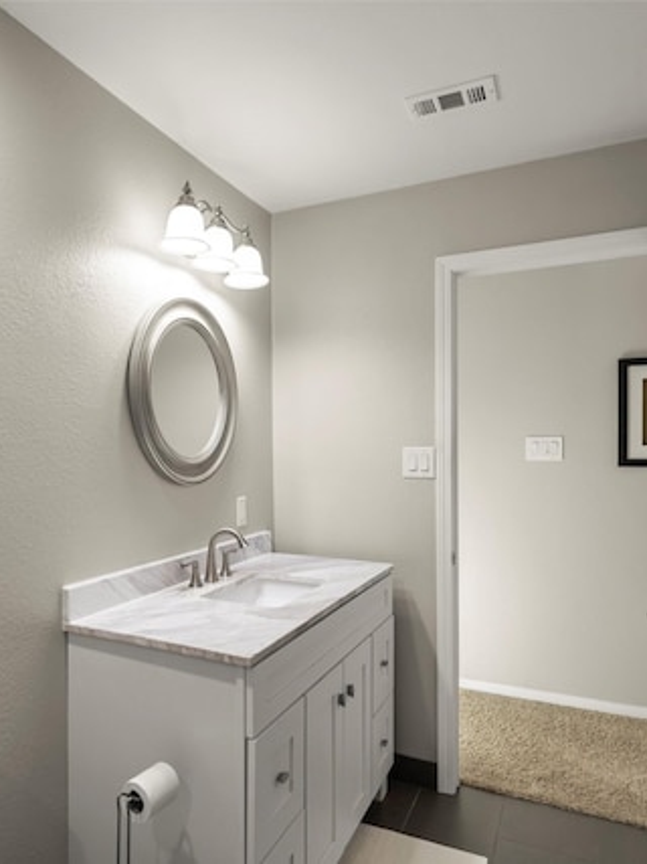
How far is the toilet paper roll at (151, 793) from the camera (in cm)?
139.6
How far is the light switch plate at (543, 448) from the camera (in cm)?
325.4
